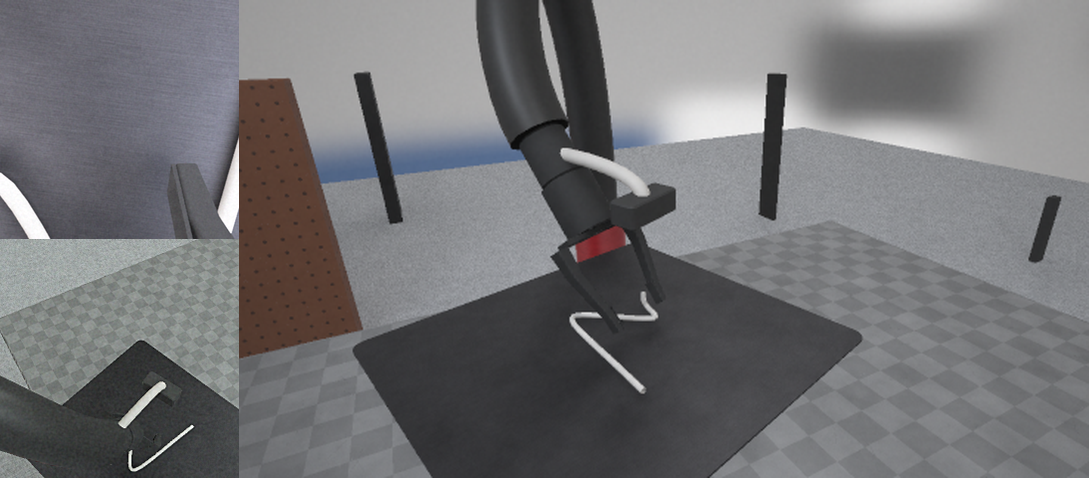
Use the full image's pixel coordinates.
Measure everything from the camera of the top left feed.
[request] From the camera's point of view, is the spot at pixel [153, 151] more than 2.6 inches away? Reply YES or NO.
[reply] YES
[request] How far off is the spot at pixel [156, 48] from whoever took this picture? A rough figure will do.
[reply] 5 inches
[request] How far off is the spot at pixel [38, 78] from whoever took this picture? A rough figure will do.
[reply] 5 inches
[request] is the spot at pixel [103, 34] further away than 3 inches from cam
Reply YES or NO.
[reply] YES
[request] please estimate depth for the spot at pixel [75, 142]
A rough figure will do.
[reply] 5 inches
[request] Depth reading at the spot at pixel [169, 106]? A rough figure will do.
[reply] 6 inches
[request] Can you tell if the spot at pixel [76, 103] is more than 2.6 inches away from the camera? Reply YES or NO.
[reply] YES
